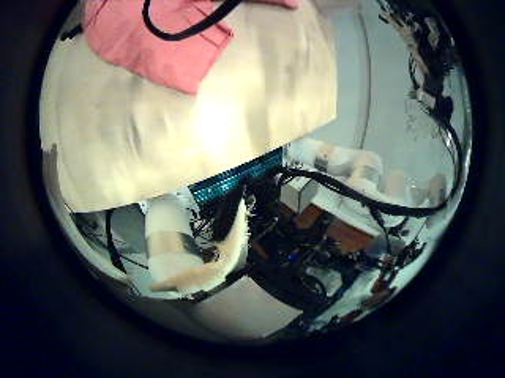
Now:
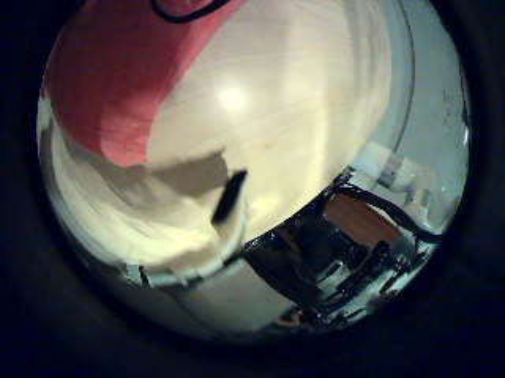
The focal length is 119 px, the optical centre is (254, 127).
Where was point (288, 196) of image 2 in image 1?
[221, 138]
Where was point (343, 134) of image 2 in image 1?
[260, 112]
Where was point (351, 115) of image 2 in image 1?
[265, 102]
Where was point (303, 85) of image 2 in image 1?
[225, 79]
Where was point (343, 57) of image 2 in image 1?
[252, 70]
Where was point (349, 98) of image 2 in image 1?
[260, 91]
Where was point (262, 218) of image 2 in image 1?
[206, 150]
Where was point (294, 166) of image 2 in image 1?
[222, 115]
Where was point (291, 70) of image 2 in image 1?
[219, 73]
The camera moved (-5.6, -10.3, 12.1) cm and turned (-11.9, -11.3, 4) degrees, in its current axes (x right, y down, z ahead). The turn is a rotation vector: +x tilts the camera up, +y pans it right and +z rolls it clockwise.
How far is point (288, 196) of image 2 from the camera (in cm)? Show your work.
In image 1: (221, 138)
Lens distortion: too large to triangulate
Estimated depth: about 12.0 cm
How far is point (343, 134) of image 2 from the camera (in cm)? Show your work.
In image 1: (260, 112)
Lens distortion: too large to triangulate
Estimated depth: about 13.5 cm
